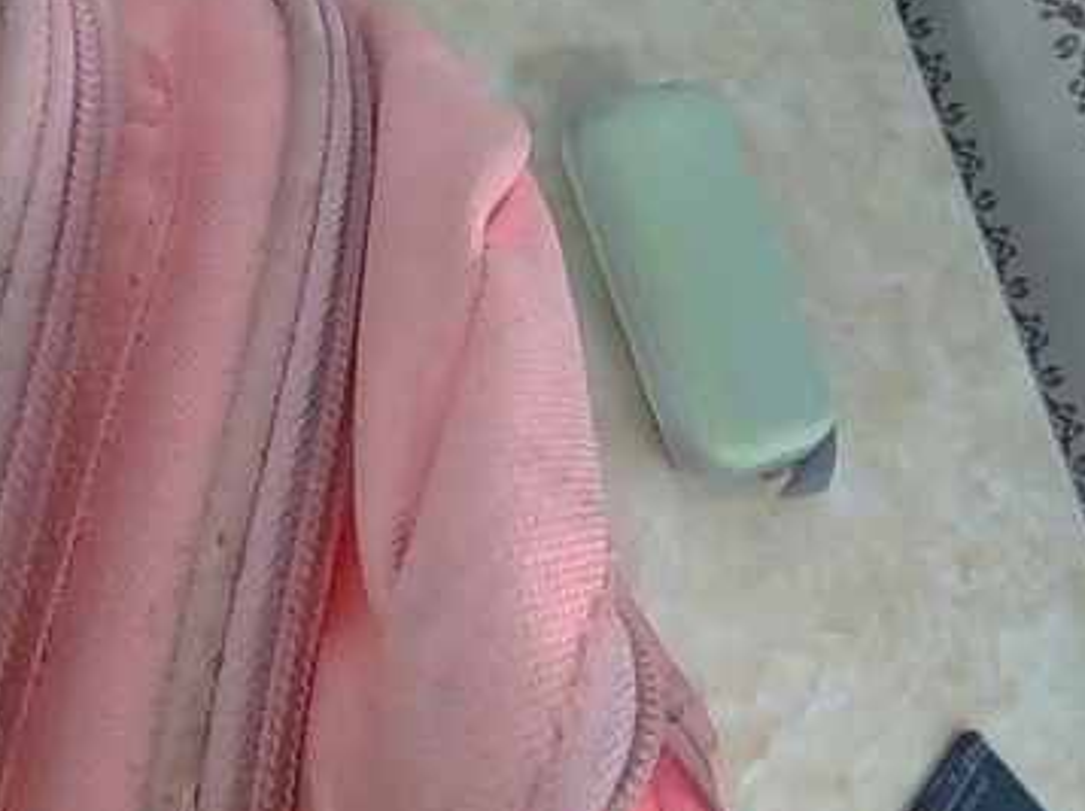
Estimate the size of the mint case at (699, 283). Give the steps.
Real size ≈ 17.6 cm
Opposite edges: (630, 90), (770, 479)
Size in the image = sqrt((770 - 630)^2 + (479 - 90)^2) = 413 px
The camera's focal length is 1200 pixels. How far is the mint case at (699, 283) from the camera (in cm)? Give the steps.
Distance = focal length * real size / size in the image = 1200 * 17.6 / 413 = 51.1 cm
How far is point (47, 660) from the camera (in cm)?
10.7
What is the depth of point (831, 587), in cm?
56.1
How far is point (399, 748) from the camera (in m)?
0.078
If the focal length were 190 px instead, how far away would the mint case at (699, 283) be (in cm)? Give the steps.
Distance = focal length * real size / size in the image = 190 * 17.6 / 413 = 8.1 cm
